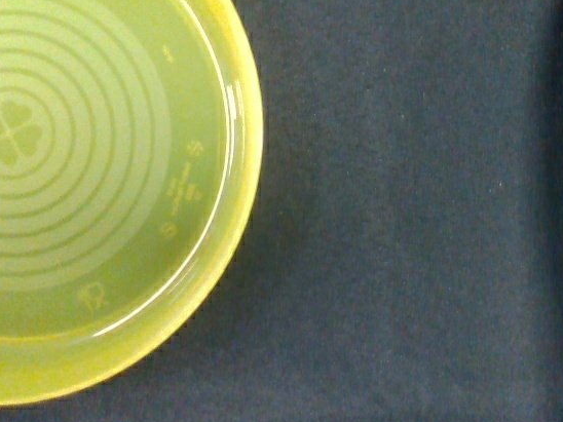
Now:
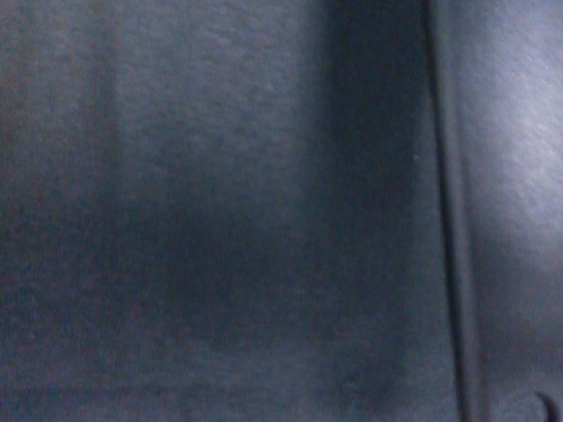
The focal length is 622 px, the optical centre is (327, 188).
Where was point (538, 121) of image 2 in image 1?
out of view
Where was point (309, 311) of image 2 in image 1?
[535, 360]
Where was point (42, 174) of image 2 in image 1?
[333, 256]
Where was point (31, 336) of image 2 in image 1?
[325, 377]
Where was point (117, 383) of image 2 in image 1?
[390, 413]
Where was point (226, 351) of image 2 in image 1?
[472, 390]
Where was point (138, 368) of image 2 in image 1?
[406, 402]
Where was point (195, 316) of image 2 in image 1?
[448, 363]
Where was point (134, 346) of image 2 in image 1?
[402, 385]
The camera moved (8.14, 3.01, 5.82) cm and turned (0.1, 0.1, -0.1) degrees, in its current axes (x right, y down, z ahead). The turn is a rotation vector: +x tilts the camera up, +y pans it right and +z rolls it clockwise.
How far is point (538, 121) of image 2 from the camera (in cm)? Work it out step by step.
Match in image 1: out of view, so can't triangulate
Depth ≈ 12.2 cm
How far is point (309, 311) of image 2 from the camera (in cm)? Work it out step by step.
Match in image 1: (535, 360)
Lens distortion: small
Without the rotation = (535, 360) rotated by (-0.1, -0.1, 0.1) degrees = (534, 361)
Parallax in x = 534 - 309 = 225 px
Pixels from centre = 534 - 327 = 207 px
Depth = (focal length * move right - pixels from centre * move ahead) / parallax = (622 * 8.14 - 207 * 5.82) / 225 = (5063.08 - 1204.74) / 225 = 3858.34 / 225 = 17.1 cm
